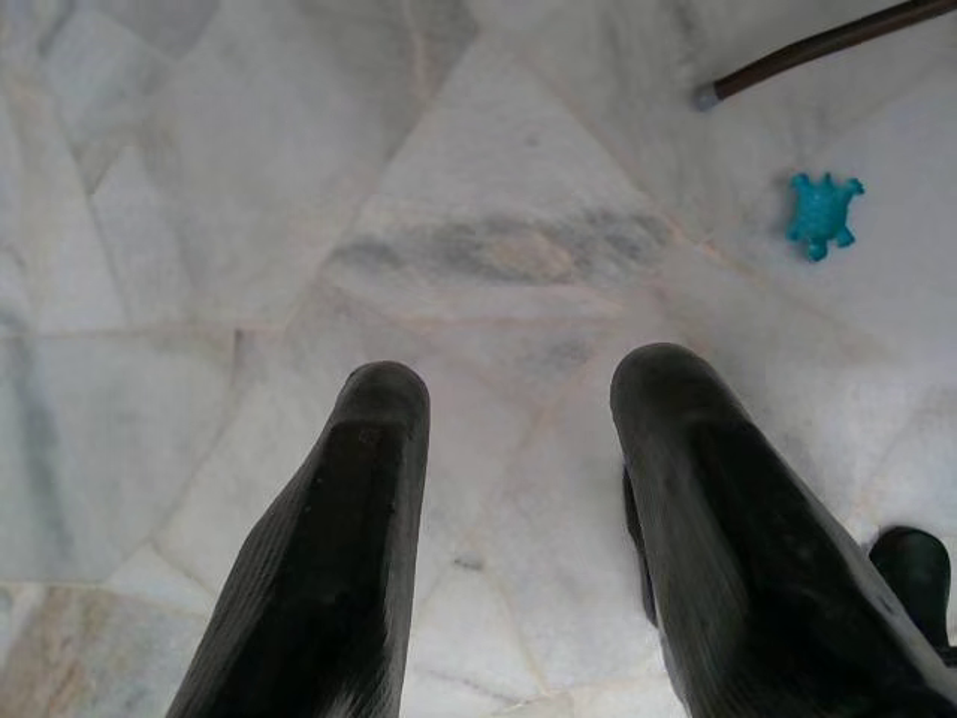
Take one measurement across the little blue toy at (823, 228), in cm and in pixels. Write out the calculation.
Actual span ≈ 8.9 cm
Opposite edges: (821, 260), (828, 173)
Apparent span = √((828 - 821)² + (260 - 173)²) = 87 px
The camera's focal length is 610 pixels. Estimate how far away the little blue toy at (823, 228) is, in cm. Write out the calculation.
Depth = focal length · actual span / apparent span = 610 · 8.9 / 87 = 62.4 cm
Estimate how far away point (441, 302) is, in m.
0.68
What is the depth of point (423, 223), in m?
0.69
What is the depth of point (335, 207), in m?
0.71
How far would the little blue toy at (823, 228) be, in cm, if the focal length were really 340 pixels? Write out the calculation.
Depth = focal length · actual span / apparent span = 340 · 8.9 / 87 = 34.8 cm
